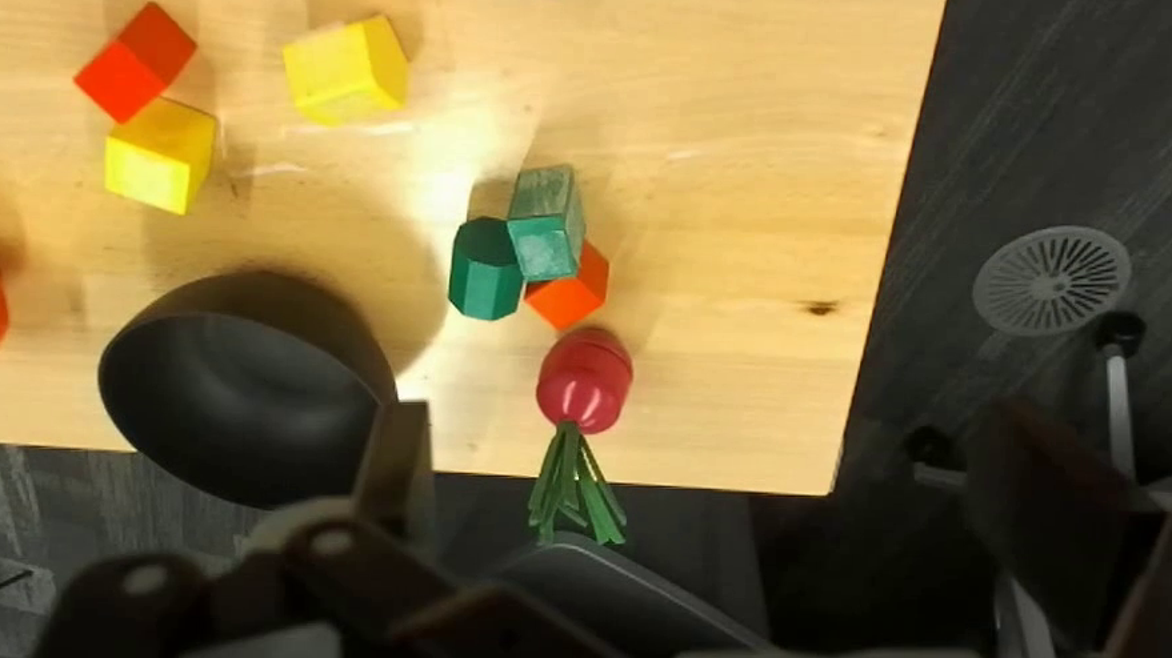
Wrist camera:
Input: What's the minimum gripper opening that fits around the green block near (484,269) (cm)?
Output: 3.4 centimeters
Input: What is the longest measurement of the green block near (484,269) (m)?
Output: 0.052 meters
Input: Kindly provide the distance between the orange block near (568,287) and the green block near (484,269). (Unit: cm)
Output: 4.3 centimeters
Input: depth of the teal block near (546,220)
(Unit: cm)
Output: 45.0 centimeters
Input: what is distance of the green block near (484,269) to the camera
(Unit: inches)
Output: 18.9 inches
